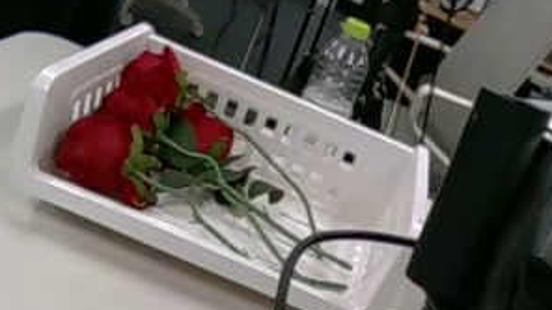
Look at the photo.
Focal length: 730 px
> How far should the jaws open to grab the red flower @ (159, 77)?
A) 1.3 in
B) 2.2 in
B)
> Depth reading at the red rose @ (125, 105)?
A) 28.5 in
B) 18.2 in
A)
